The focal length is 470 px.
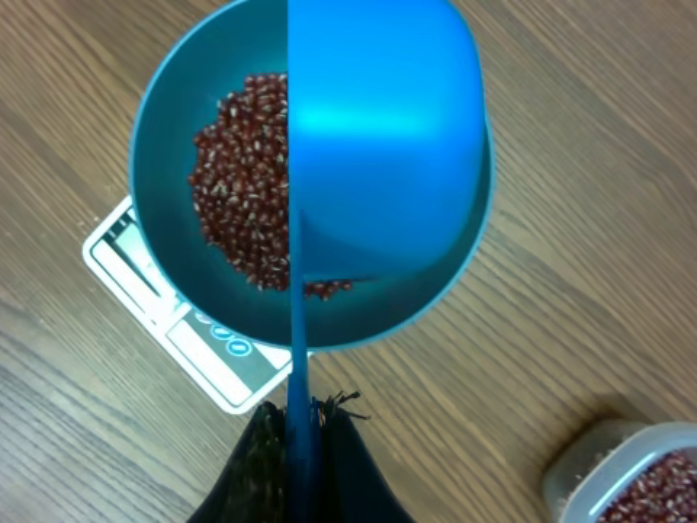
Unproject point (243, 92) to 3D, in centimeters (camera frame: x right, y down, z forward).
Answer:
(-5.9, -9.4, 25.8)

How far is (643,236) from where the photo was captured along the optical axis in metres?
0.329

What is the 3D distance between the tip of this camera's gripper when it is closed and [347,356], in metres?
0.227

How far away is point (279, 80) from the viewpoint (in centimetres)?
25.9

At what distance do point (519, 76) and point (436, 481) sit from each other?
27.9 centimetres

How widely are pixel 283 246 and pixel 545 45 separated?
223 mm

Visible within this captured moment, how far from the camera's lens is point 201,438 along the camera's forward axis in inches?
12.43

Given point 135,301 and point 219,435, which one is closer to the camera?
point 135,301

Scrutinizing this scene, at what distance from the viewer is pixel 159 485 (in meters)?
0.315

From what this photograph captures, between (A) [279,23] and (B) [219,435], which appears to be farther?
(B) [219,435]

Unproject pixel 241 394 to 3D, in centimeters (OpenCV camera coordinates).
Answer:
(-6.9, 8.6, 30.0)

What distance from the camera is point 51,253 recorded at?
0.306 meters

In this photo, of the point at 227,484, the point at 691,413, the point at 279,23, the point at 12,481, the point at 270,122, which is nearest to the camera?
the point at 227,484

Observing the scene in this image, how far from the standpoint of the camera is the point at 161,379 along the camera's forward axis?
313 millimetres

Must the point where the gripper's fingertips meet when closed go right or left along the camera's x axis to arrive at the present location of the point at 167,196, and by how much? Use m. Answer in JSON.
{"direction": "left", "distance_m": 0.085}

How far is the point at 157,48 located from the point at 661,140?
0.344 meters

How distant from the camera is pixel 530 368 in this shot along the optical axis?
327 millimetres

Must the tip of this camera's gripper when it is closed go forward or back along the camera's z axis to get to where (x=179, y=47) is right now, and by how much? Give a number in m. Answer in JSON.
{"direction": "forward", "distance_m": 0.112}

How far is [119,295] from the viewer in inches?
11.63

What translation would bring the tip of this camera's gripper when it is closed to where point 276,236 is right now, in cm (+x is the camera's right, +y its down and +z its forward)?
(-3.3, -4.8, 16.4)

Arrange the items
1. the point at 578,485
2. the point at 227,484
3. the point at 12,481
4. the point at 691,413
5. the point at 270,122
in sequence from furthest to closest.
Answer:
the point at 691,413, the point at 12,481, the point at 578,485, the point at 270,122, the point at 227,484

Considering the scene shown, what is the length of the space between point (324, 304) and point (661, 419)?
25.0 centimetres

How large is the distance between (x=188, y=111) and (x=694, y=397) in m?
0.373

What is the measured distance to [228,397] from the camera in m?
0.300

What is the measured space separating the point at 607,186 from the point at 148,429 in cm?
35.2

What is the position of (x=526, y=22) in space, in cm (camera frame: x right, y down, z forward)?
(11.8, -15.9, 32.0)
